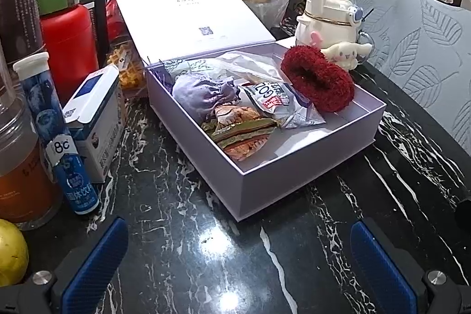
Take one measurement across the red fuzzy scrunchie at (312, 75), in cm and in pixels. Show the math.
Actual span ~ 10.6 cm
Edges: (288, 50), (348, 105)
Apparent span = sqrt((348 - 288)**2 + (105 - 50)**2) = 81 px
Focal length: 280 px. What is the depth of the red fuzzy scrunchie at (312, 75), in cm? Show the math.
Depth = focal length * actual span / apparent span = 280 * 10.6 / 81 = 36.6 cm
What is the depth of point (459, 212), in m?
0.11
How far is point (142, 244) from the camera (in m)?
0.22
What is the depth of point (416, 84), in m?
0.53
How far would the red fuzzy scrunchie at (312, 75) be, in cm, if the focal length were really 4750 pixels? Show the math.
Depth = focal length * actual span / apparent span = 4750 * 10.6 / 81 = 621.6 cm
